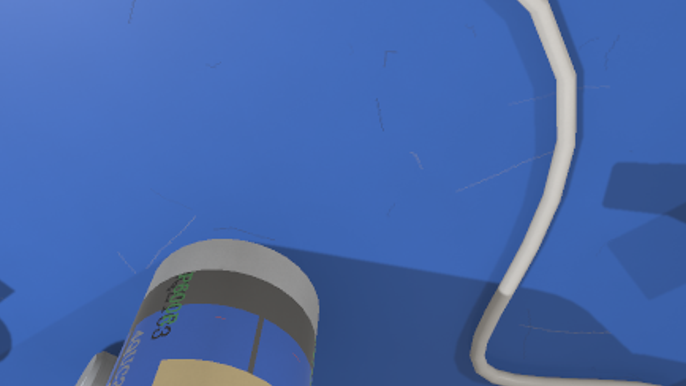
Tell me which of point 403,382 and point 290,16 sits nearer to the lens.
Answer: point 290,16
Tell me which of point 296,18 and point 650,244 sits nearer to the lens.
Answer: point 296,18
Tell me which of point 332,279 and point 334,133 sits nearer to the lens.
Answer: point 334,133
